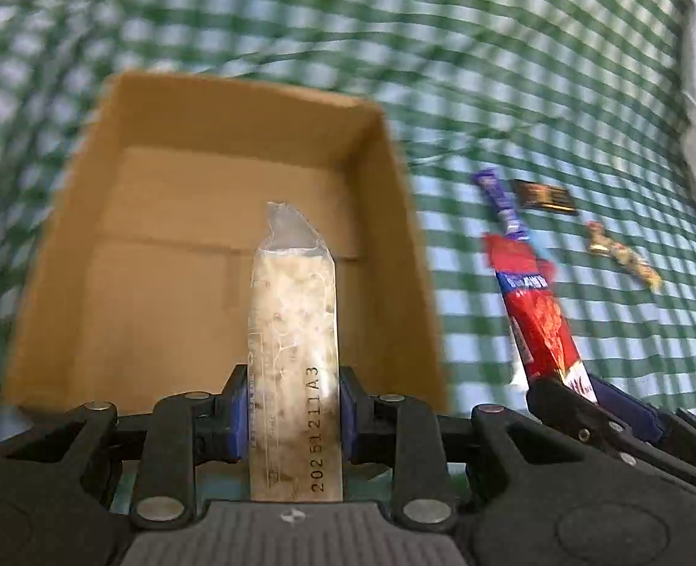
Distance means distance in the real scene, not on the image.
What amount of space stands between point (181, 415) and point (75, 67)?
23.57 inches

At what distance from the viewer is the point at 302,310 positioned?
13.6 cm

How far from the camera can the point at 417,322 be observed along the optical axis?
34.7 cm

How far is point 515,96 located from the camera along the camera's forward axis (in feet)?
2.204

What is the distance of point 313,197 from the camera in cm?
49.2

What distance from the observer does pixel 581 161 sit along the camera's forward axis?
0.762 m

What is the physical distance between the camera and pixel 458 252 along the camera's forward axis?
0.548 m

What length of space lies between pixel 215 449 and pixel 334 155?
449mm

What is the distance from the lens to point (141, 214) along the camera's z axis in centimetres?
41.2

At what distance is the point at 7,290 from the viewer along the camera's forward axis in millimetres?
345

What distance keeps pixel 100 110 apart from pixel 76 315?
0.182 metres

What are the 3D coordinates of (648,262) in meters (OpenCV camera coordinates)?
(0.525, -0.029, 0.663)

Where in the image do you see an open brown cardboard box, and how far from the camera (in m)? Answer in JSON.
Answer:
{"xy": [163, 236], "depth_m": 0.408}

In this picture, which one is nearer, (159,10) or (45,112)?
(45,112)

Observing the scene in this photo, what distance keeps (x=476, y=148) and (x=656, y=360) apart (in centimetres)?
41.8

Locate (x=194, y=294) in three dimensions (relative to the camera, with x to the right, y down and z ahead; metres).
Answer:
(-0.136, 0.011, 0.389)

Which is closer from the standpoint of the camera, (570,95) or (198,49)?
(198,49)

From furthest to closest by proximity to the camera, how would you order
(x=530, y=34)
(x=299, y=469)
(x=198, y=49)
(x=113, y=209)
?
(x=530, y=34)
(x=198, y=49)
(x=113, y=209)
(x=299, y=469)
